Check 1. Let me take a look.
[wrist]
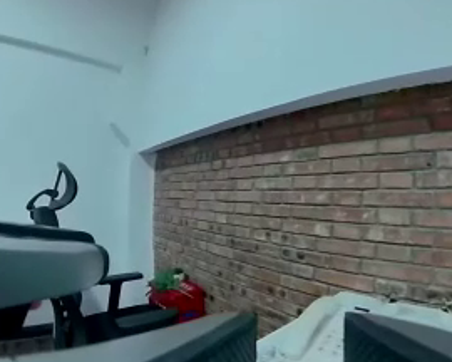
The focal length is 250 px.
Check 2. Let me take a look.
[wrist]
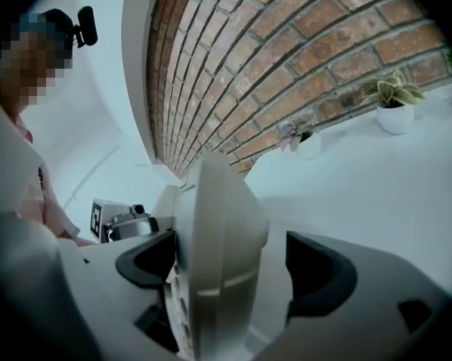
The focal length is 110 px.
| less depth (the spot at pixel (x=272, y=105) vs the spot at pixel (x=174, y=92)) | the spot at pixel (x=272, y=105) |
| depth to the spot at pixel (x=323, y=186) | 12.8 cm |
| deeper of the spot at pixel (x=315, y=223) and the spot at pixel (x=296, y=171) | the spot at pixel (x=296, y=171) |
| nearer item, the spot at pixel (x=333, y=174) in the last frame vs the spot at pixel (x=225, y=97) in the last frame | the spot at pixel (x=333, y=174) in the last frame |
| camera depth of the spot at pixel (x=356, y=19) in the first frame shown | 65.3 cm |
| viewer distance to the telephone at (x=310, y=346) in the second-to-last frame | 41.1 cm |
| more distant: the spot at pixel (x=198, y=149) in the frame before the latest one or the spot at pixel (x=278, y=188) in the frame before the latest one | the spot at pixel (x=198, y=149) in the frame before the latest one |
